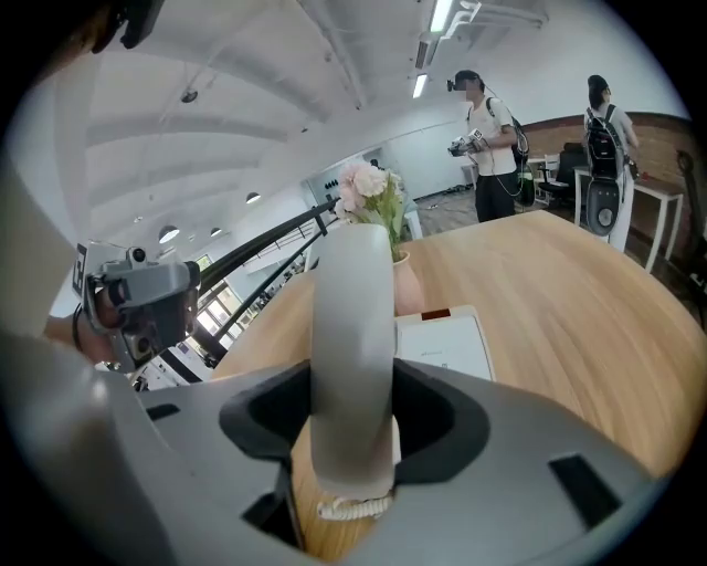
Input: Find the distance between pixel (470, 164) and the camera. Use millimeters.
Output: It's about 3911 millimeters away.
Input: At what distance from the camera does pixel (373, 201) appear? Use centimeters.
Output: Maybe 24.2 centimeters.
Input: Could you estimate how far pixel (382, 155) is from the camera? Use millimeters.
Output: Approximately 4868 millimeters.
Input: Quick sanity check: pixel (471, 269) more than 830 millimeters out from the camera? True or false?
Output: False
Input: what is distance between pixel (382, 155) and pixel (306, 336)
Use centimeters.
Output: Just about 635.4 centimeters.
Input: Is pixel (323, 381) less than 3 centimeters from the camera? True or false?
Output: False
